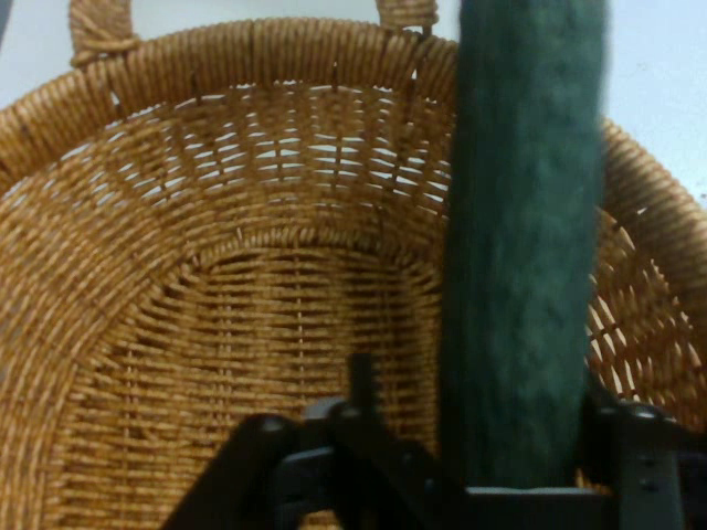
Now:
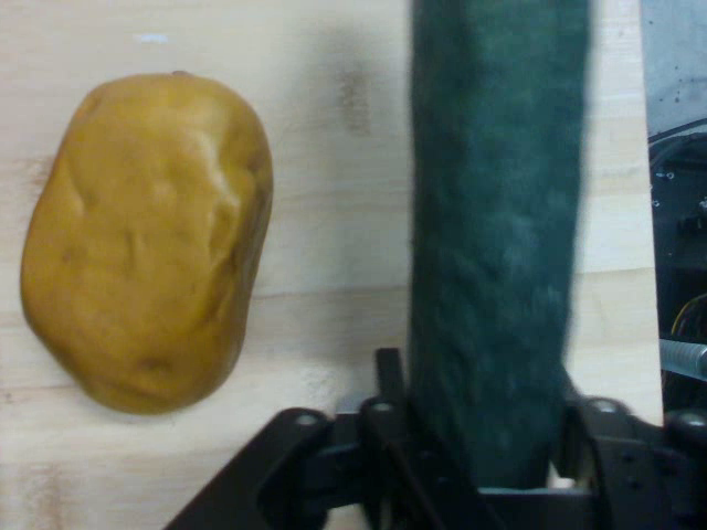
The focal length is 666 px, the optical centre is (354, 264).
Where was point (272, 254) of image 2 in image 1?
out of view
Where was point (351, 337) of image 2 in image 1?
out of view
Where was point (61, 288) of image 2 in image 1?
out of view
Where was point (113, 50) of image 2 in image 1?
out of view
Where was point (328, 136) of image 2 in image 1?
out of view
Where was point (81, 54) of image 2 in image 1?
out of view
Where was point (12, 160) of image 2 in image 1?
out of view
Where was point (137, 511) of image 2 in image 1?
out of view
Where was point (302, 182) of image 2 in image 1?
out of view
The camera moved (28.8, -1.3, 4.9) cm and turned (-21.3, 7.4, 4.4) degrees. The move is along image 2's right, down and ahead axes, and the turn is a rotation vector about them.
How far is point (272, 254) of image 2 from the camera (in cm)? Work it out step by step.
Match in image 1: out of view, so can't triangulate
Depth ≈ 21.7 cm
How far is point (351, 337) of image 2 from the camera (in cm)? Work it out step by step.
Match in image 1: out of view, so can't triangulate
Depth ≈ 21.9 cm
